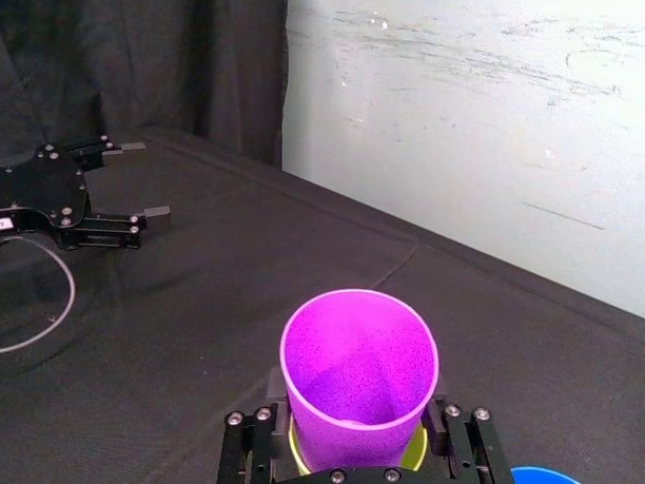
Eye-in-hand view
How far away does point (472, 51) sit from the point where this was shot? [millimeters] 634 mm
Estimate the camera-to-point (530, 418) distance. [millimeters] 287 mm
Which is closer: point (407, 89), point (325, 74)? Point (407, 89)
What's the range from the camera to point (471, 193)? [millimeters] 721 mm
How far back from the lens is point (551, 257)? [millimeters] 667 mm
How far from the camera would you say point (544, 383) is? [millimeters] 312 mm
